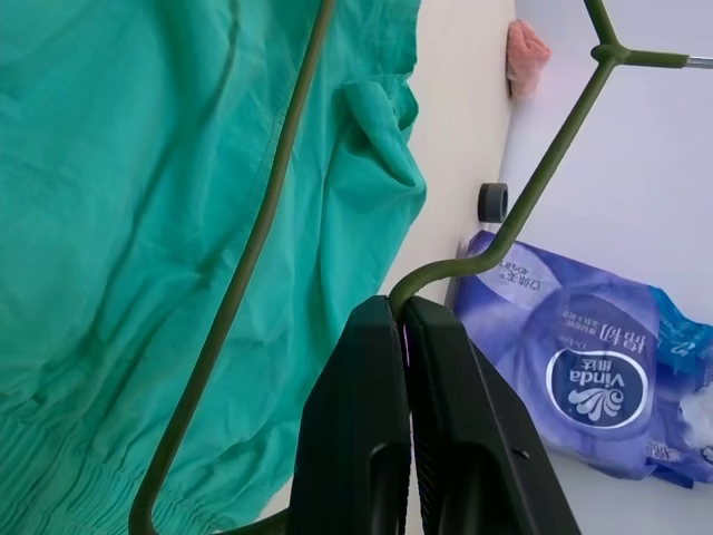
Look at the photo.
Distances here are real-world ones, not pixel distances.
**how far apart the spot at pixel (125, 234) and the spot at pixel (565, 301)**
approx. 53.2 cm

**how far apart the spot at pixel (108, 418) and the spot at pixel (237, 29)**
approx. 15.1 cm

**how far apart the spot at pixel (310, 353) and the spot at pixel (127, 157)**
approx. 16.5 cm

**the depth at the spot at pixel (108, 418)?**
approx. 15.5 cm

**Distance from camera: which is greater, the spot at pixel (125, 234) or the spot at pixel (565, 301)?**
the spot at pixel (565, 301)

